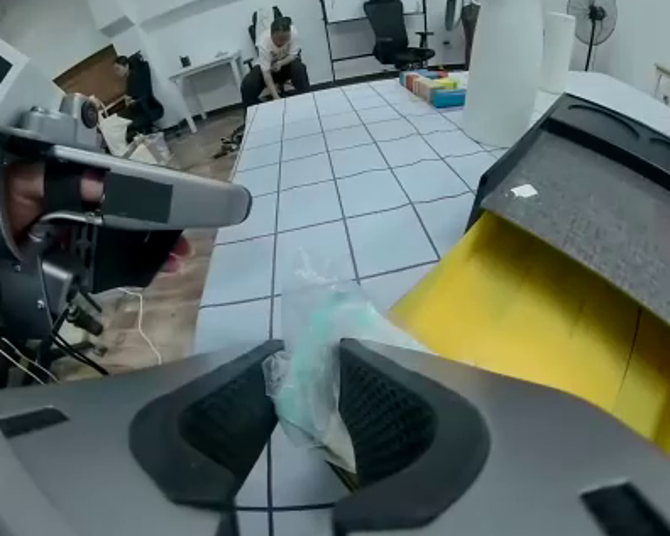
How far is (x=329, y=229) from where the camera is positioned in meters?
0.233

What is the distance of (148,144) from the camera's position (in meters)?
1.954

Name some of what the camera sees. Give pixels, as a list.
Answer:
- yellow liner [571, 320]

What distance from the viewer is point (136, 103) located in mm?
2034

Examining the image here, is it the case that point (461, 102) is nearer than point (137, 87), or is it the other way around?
point (461, 102)

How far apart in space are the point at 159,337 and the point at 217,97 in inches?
114.97

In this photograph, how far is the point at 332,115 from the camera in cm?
39.7

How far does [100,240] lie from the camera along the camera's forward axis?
10.2 centimetres

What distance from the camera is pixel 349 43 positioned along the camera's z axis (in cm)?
224.2

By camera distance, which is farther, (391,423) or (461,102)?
(461,102)

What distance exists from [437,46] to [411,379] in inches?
151.90

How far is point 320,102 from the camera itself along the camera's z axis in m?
0.452

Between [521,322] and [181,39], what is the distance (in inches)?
142.51

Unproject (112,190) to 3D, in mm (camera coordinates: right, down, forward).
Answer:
(-93, -28, 81)

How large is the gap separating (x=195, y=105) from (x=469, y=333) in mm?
3645

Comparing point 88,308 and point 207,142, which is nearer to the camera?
point 88,308

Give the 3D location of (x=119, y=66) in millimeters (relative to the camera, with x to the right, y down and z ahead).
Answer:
(-2470, -2173, 1739)

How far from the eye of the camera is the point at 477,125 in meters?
0.277
